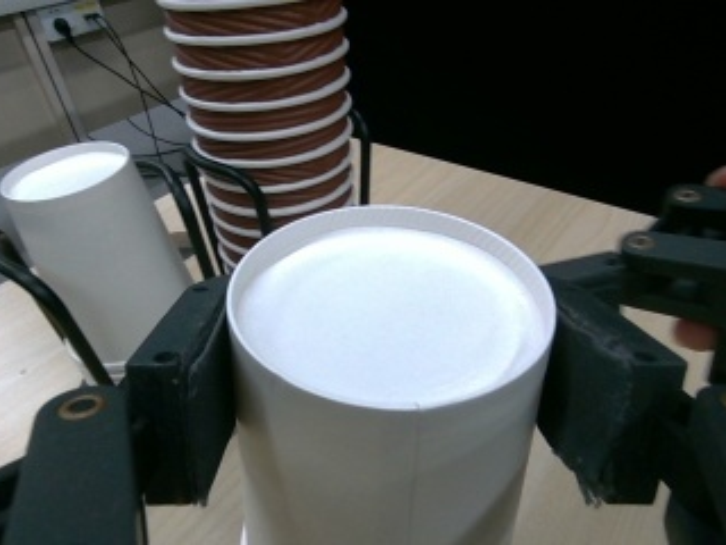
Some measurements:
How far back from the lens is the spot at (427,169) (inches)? Approx. 19.2 in
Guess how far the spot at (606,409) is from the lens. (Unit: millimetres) Approx. 69 mm
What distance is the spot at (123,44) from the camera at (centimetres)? Approx. 142.7 cm
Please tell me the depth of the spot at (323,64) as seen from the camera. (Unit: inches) Approx. 8.8 in
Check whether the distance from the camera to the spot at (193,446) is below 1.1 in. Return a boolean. False
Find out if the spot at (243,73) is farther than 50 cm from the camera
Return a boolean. False
